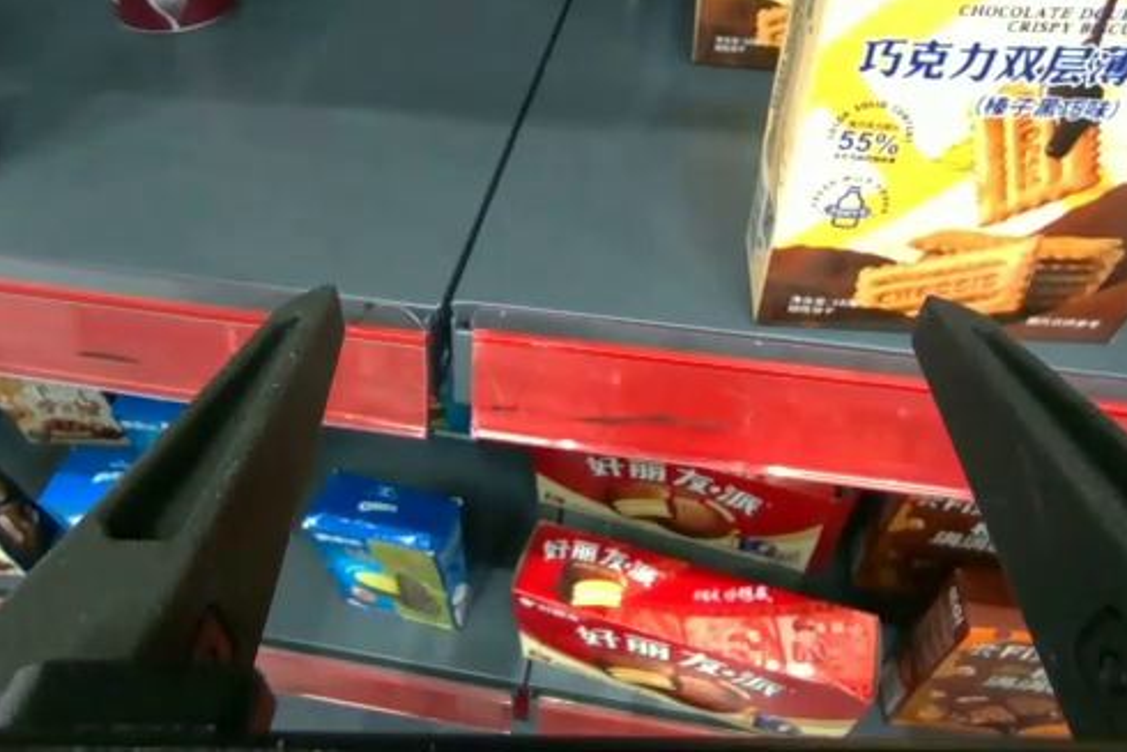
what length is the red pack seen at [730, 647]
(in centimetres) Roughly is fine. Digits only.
24
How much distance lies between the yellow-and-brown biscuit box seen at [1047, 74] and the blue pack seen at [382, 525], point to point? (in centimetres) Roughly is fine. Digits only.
48
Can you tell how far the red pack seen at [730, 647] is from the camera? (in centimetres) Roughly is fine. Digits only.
49
